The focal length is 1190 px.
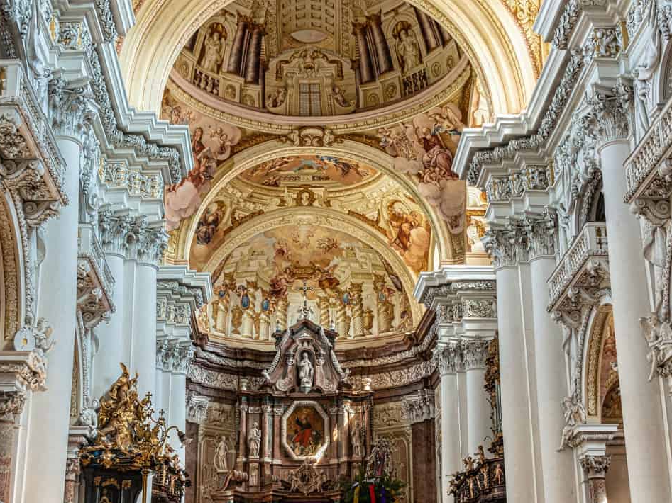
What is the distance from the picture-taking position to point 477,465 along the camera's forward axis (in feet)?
82.0

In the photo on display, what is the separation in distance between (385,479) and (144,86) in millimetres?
8895

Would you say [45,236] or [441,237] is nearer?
[45,236]

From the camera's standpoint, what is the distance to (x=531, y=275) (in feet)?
73.6

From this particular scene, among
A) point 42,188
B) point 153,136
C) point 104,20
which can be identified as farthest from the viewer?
point 153,136

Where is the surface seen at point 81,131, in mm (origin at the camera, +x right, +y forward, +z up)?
(-3742, 17536, 1773)

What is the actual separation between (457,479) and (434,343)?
6339 mm

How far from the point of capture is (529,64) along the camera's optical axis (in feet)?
75.7

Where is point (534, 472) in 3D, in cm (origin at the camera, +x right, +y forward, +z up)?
(354, 2137, -395)

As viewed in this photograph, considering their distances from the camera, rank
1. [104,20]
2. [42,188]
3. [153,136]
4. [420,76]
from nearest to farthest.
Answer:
[42,188], [104,20], [153,136], [420,76]

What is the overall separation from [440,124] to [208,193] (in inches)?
251

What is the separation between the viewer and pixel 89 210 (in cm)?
1959

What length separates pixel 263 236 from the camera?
3730 centimetres

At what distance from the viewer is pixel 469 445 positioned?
2811cm

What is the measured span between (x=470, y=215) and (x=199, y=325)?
9.08m

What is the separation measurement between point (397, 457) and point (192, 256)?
27.4 feet

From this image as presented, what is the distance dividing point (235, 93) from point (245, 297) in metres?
8.36

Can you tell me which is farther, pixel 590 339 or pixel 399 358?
pixel 399 358

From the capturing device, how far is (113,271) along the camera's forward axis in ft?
72.5

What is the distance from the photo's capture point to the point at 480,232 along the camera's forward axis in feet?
101

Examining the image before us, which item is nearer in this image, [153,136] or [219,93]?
[153,136]

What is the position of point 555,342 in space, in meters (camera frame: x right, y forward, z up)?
(3.83, 20.83, -1.59)

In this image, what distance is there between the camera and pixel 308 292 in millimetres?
38000
